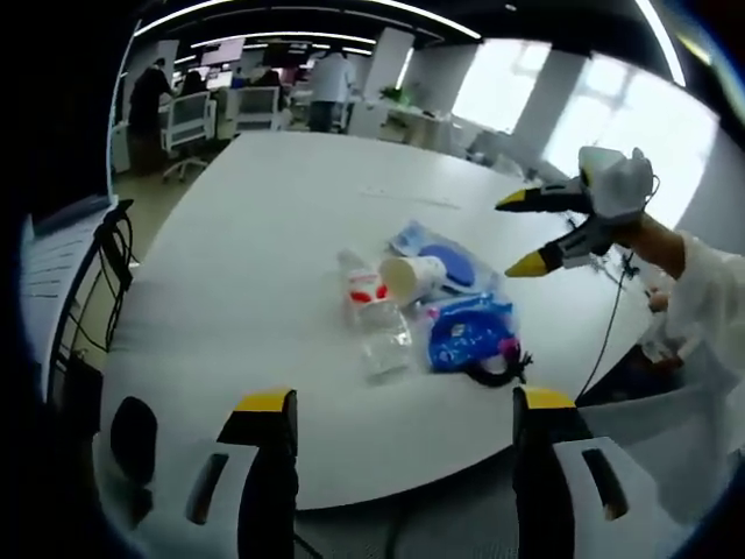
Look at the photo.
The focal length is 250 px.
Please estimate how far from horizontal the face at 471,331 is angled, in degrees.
23 deg
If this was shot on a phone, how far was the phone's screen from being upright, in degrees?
44 deg
